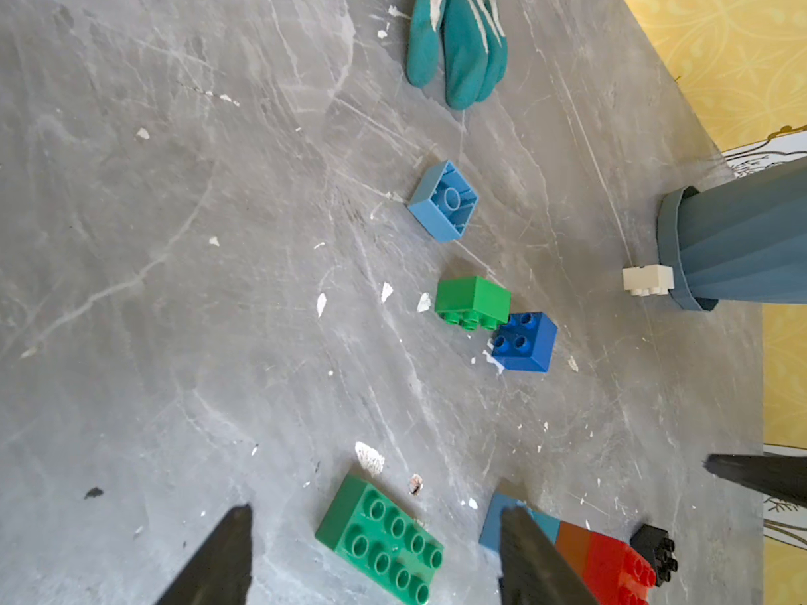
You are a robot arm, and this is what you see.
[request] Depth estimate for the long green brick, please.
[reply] 213 mm.
